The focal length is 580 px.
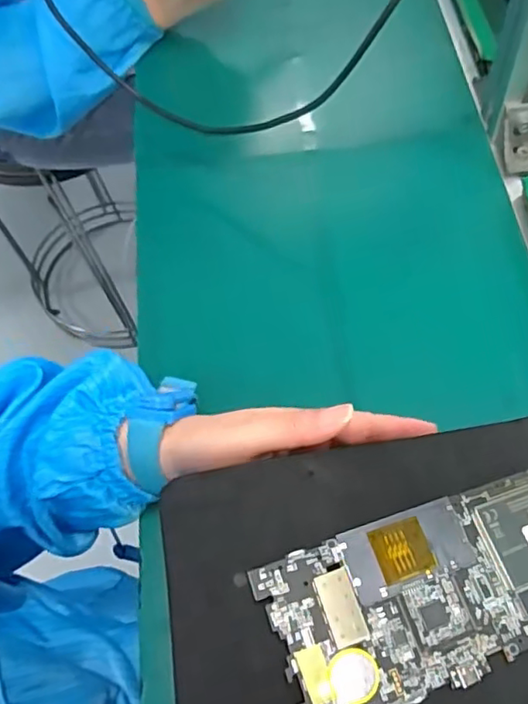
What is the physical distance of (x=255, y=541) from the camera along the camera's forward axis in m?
0.258

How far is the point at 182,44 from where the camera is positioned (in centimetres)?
60.0

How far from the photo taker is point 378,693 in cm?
21.3

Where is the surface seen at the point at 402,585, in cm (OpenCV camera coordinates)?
(6.1, 10.2, 23.2)

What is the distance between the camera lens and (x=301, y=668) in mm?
219

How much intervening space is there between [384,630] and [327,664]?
27 millimetres

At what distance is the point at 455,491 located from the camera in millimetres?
261

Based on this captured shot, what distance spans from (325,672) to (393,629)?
0.033 meters

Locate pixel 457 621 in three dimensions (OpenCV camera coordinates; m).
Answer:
(0.085, 0.118, 0.227)

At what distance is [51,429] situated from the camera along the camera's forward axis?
33.3cm

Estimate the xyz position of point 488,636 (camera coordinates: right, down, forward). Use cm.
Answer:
(9.8, 12.4, 22.4)

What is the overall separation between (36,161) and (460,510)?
30.77 inches

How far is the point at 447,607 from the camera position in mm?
231

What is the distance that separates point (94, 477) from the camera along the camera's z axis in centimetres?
33.3

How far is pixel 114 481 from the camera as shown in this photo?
0.335 m

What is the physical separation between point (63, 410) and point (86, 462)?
0.031 m
